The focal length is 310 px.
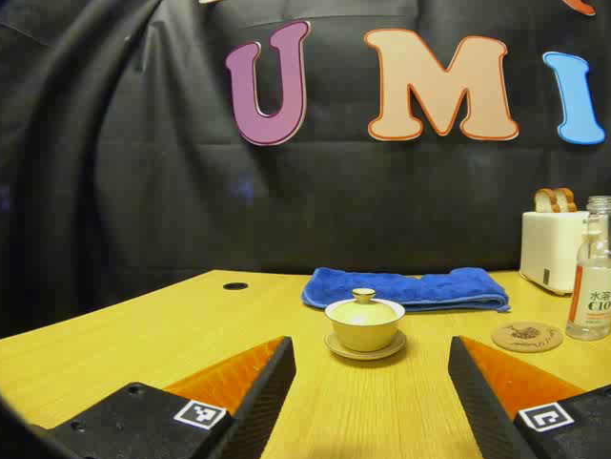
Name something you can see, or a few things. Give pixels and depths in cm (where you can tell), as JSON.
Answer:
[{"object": "uncapped clear water bottle", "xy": [595, 272]}, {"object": "pale lidded teacup", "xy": [365, 323], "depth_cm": 28.7}, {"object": "round coaster", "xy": [527, 336], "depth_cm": 27.4}, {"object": "folded blue towel", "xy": [406, 289], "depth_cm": 44.6}]

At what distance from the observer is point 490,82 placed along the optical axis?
0.511 metres

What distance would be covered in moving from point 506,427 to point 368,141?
64.0cm

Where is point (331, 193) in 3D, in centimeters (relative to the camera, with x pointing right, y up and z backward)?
(5.7, 9.2, -68.1)

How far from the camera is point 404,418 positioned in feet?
0.624

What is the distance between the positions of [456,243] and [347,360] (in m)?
0.450

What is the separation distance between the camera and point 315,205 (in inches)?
27.52

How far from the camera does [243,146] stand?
28.60 inches

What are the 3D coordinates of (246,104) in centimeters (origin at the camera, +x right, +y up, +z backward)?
(-15.9, 33.9, -68.4)

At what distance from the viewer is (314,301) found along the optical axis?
48.4 cm

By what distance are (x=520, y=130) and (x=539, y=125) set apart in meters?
0.056

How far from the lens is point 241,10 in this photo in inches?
26.27

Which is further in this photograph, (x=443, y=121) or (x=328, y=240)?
(x=328, y=240)

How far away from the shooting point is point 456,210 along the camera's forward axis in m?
0.604

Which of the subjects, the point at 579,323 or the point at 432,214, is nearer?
the point at 579,323

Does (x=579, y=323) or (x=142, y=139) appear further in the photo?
(x=142, y=139)

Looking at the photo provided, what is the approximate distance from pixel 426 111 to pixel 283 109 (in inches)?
12.14

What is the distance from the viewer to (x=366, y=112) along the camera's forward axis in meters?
0.610
